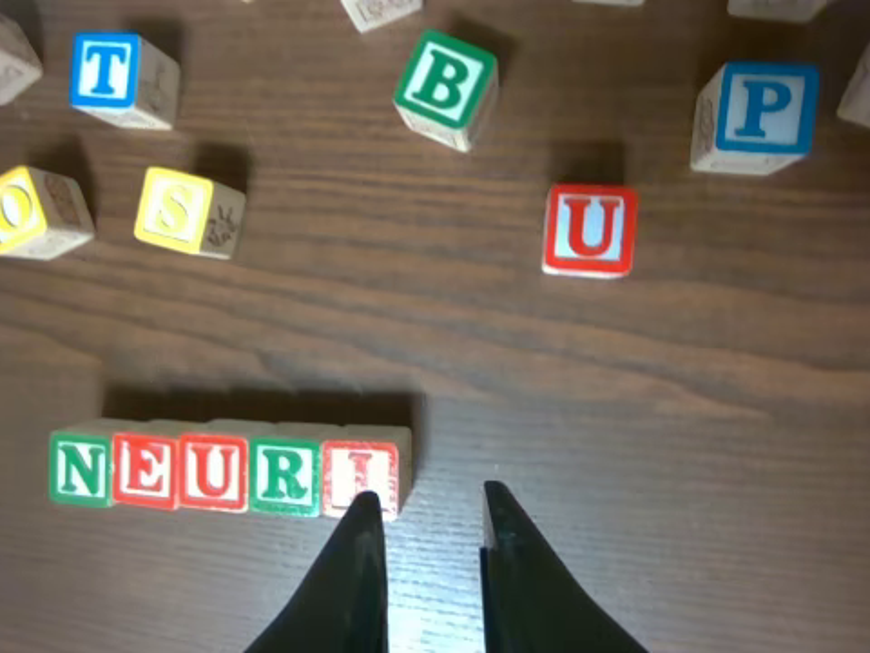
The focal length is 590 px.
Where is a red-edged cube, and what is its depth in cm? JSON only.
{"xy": [591, 211], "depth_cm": 20.7}
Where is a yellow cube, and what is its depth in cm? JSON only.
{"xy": [189, 224], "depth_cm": 23.4}
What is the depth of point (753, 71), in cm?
19.6
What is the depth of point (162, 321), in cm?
27.0
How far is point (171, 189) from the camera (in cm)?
23.5
